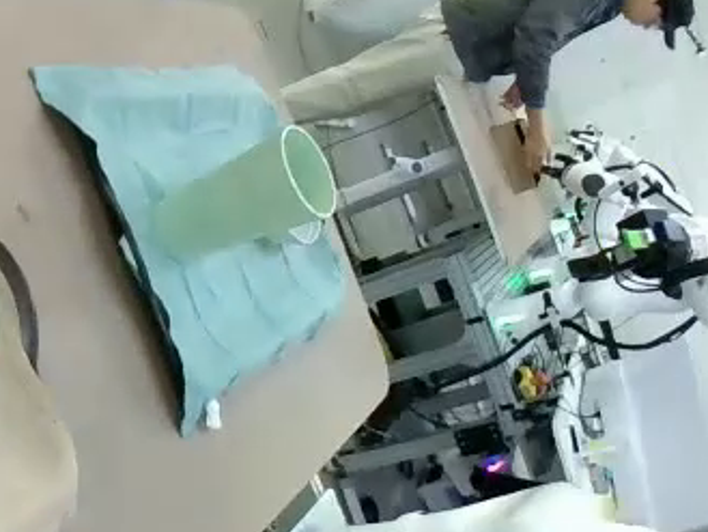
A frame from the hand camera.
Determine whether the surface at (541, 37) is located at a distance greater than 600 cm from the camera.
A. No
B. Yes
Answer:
A. No
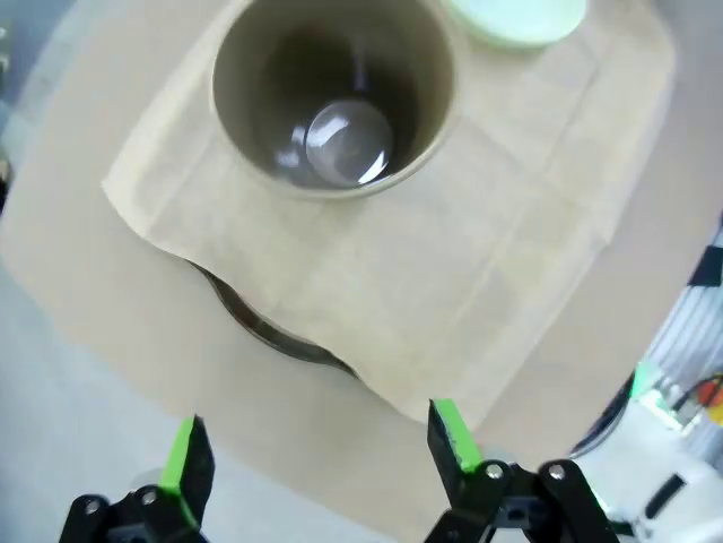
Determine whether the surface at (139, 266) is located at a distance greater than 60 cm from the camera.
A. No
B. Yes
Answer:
A. No
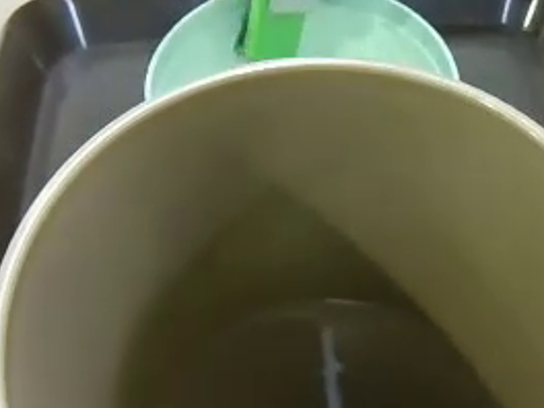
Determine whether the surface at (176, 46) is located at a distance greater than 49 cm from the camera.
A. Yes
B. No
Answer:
B. No
